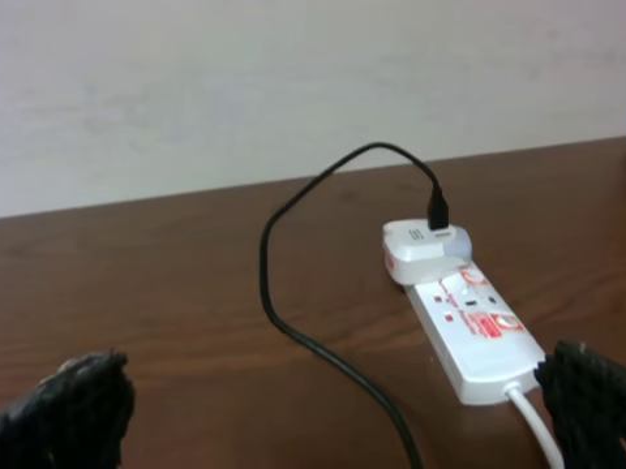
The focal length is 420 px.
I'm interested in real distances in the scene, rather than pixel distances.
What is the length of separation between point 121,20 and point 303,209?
30.7cm

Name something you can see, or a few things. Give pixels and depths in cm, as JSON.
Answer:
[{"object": "white adapter plug", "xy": [421, 248], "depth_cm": 33.3}]

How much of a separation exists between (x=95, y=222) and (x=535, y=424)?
1.764ft

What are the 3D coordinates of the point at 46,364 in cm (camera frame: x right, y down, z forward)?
(-21.9, 10.7, 35.0)

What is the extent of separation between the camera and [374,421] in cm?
27.1

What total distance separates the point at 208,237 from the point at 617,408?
0.46 metres

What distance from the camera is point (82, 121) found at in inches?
21.65

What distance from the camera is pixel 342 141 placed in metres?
0.59

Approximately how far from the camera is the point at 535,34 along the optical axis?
1.770 feet

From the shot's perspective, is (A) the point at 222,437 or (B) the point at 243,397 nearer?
(A) the point at 222,437

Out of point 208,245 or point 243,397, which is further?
point 208,245

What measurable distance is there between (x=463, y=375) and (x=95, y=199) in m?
0.54

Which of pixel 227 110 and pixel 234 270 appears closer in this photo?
pixel 234 270

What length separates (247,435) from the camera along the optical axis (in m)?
0.27

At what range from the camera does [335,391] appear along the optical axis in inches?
11.59

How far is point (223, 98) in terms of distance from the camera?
1.802 feet

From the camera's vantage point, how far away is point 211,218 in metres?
0.54

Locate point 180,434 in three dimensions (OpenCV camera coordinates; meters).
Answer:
(-0.087, 0.132, 0.280)
